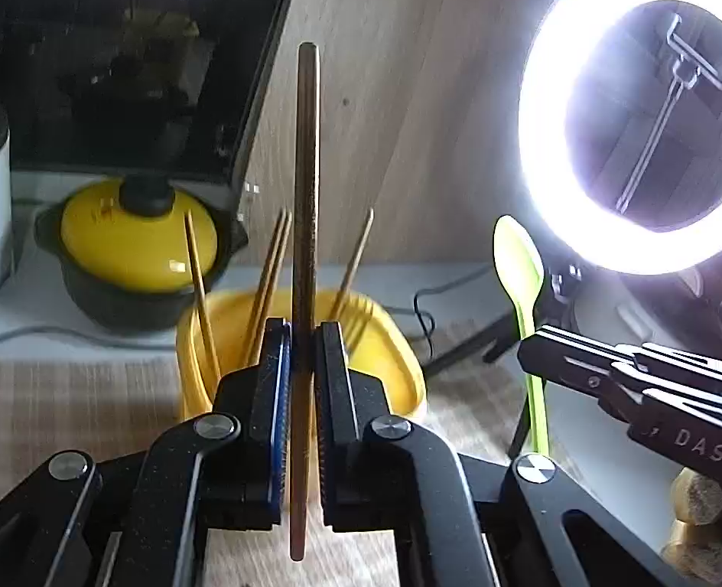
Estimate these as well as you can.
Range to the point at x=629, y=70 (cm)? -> 27.4
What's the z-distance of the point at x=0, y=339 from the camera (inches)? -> 12.3
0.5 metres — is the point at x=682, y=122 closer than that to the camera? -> Yes
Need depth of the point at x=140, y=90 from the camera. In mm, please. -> 443
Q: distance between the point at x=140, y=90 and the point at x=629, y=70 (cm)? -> 47.9
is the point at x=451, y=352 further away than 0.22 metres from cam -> Yes
